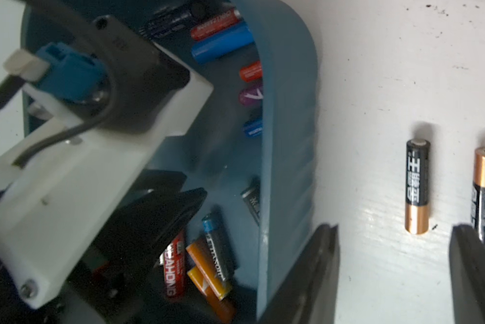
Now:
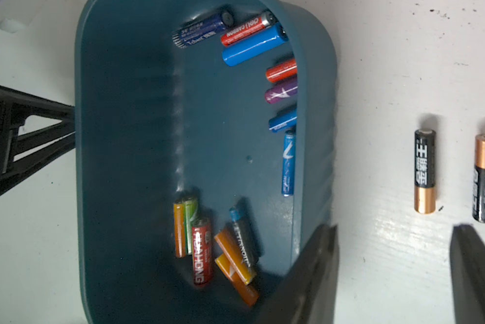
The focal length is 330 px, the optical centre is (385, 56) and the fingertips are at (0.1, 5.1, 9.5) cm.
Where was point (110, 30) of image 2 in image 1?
[63, 19]
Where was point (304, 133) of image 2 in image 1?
[272, 139]
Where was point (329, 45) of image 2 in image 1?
[309, 42]
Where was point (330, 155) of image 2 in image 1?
[310, 164]
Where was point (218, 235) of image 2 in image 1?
[190, 246]
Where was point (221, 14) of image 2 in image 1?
[190, 5]
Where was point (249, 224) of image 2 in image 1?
[223, 235]
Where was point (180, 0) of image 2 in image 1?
out of view
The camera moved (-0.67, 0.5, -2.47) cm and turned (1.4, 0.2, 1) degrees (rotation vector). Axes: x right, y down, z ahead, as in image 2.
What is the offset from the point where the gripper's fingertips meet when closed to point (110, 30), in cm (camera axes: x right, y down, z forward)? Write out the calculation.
Same point in image 1: (63, 19)
Lens distortion: small
Without the rotation = (63, 19) rotated by (-1.4, -0.2, -1) degrees = (61, 33)
Disparity in x = 61 - 110 = -49 px
Pixels from centre = 61 - 385 = -324 px
Depth = (focal length · move right - pixels from centre · move ahead) / disparity = (330 · (-0.67) - (-324) · (-2.47)) / (-49) = (-221.1 - 800.28) / (-49) = -1021.38 / (-49) = 20.8 cm
Right of the camera ≈ -17.5 cm
Down from the camera ≈ -1.5 cm
From the fingertips = (right, down, depth) - fingertips = (-17.5, -1.5, 20.8) - (0.1, 5.1, 9.5) = (-17.6, -6.6, 11.3) cm
Would the fingertips close on that exact spot? no
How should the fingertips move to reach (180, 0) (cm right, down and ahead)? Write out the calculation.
Same point in image 1: out of view, so can't triangulate
Estimated depth ≈ 23.2 cm
Right of the camera ≈ -14.5 cm
Down from the camera ≈ -3.7 cm
From the fingertips = (right, down, depth) - fingertips = (-14.5, -3.7, 23.2) - (0.1, 5.1, 9.5) = (-14.6, -8.8, 13.7) cm
Would the fingertips close on that exact spot? no
